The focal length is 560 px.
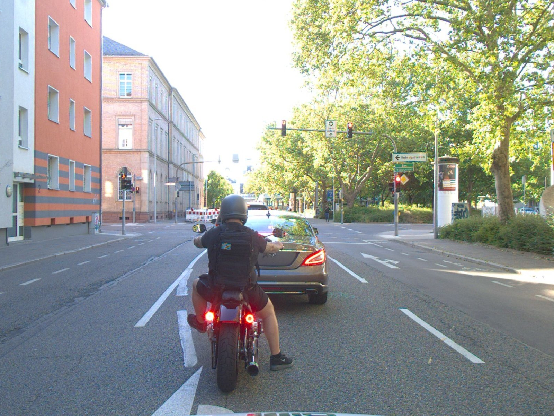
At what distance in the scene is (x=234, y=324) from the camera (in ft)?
14.5

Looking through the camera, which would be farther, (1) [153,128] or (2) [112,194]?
(1) [153,128]

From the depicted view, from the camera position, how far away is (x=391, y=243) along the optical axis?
2539 centimetres

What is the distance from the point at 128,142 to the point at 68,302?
152 ft

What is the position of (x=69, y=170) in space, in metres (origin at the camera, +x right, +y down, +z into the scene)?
(-9.58, -1.66, 25.54)

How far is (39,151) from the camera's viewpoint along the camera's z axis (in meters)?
21.9

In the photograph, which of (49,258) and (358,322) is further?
(49,258)

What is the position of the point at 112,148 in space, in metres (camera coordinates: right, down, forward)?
(-14.14, -4.83, 47.74)

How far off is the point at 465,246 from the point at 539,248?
13.9 feet

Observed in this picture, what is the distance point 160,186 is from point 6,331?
48.4 m

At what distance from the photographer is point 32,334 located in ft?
22.5

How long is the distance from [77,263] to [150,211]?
3426cm

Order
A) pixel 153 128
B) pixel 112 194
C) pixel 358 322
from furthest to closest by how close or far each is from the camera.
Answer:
pixel 153 128
pixel 112 194
pixel 358 322

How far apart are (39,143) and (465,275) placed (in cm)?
1672

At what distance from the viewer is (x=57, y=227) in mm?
24495

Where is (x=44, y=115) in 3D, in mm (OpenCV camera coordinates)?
(-9438, -3548, 22410)

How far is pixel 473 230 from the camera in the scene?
2327cm

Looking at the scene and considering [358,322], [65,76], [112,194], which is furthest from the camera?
[112,194]

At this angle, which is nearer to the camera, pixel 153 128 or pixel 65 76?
pixel 65 76

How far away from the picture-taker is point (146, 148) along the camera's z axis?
157ft

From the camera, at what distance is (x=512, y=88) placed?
2051 centimetres

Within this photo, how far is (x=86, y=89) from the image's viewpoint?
28.2m

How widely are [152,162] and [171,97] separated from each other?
12.1 metres
